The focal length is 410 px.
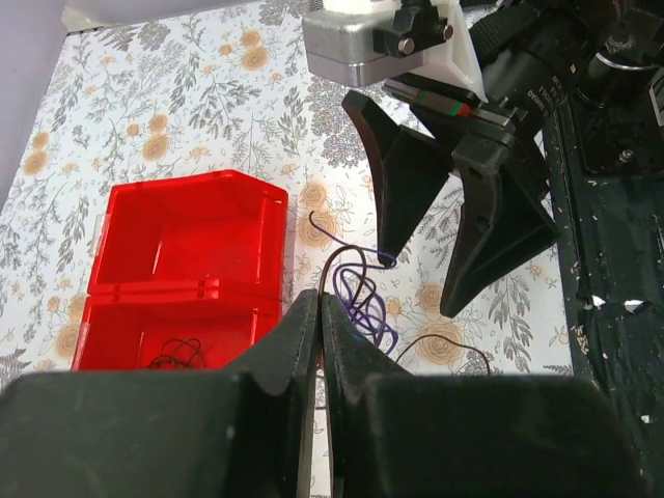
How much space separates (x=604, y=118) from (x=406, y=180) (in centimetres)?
28.2

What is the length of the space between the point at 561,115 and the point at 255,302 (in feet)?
1.205

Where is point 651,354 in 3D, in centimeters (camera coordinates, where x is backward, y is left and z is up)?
(-33.2, -27.0, -8.4)

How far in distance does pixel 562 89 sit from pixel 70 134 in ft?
2.085

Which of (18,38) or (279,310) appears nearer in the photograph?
(279,310)

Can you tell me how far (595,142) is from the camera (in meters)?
0.399

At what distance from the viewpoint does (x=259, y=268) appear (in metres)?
0.389

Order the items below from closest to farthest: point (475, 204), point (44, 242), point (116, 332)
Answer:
1. point (475, 204)
2. point (116, 332)
3. point (44, 242)

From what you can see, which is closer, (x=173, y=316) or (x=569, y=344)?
(x=569, y=344)

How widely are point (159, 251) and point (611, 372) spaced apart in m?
0.467

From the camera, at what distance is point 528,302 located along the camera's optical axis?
0.366m

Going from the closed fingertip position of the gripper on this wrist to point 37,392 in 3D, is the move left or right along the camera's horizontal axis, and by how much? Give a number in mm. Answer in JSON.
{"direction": "left", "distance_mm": 22}

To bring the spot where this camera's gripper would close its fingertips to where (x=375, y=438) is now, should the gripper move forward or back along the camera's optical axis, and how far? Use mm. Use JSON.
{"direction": "back", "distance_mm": 117}

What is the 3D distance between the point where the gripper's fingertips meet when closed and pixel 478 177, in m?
0.089

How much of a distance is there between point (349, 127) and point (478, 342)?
0.279 m

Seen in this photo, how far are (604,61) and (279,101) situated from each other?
0.348m

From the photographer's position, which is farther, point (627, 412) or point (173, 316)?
point (173, 316)

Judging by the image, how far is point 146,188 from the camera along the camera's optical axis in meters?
0.417

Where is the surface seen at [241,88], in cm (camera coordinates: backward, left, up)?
(-54.3, 11.1, 22.0)

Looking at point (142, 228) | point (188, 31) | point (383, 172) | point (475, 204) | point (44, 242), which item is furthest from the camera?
point (188, 31)

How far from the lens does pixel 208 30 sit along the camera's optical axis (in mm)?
601

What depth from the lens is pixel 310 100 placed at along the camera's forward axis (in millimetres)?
507

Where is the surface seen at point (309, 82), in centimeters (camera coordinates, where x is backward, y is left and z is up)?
(-51.7, 1.8, 21.7)

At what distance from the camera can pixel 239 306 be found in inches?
14.47

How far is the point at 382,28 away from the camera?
0.474 feet

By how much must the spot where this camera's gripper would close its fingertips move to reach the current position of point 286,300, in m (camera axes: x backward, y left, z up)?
(-0.271, 0.037, -0.031)

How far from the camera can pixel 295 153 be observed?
485 mm
